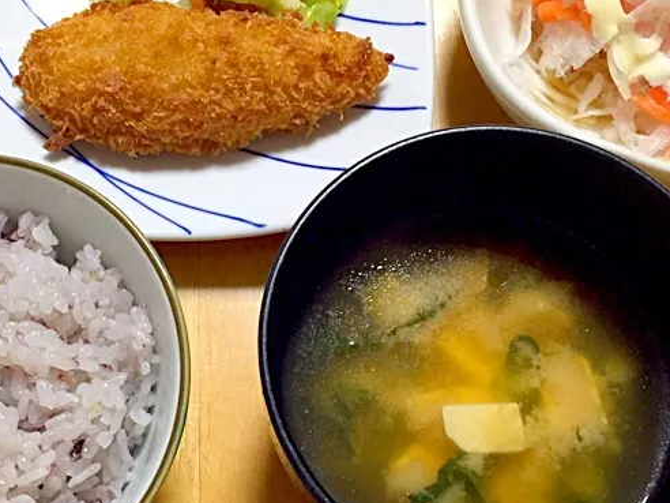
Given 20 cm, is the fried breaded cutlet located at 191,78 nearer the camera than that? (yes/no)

No.

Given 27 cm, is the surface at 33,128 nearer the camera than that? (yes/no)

No.

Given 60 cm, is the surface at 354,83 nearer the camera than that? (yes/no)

Yes.

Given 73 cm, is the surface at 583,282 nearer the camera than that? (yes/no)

Yes.

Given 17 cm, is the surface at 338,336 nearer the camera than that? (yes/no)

No.

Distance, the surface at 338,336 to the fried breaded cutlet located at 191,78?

Best guess: 10.1 cm.

